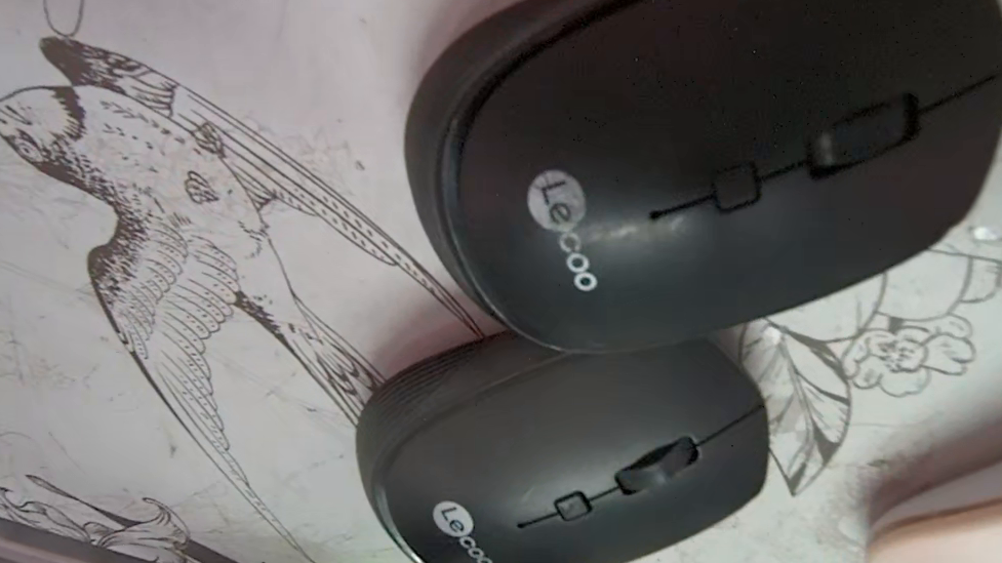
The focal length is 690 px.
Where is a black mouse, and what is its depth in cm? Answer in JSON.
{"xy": [543, 463], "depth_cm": 14.5}
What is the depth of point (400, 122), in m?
0.139
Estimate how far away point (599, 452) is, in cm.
14.3
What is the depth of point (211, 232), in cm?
16.2
